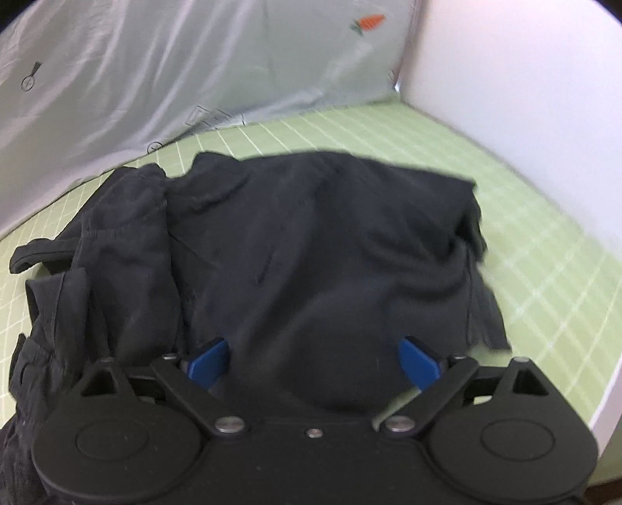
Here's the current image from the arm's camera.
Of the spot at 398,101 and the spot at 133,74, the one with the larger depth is the spot at 398,101.
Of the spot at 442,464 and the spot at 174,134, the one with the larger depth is the spot at 174,134.
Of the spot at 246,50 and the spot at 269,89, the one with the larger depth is the spot at 269,89.
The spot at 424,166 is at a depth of 37.4 cm.
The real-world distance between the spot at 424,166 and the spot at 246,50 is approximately 33.7 cm.
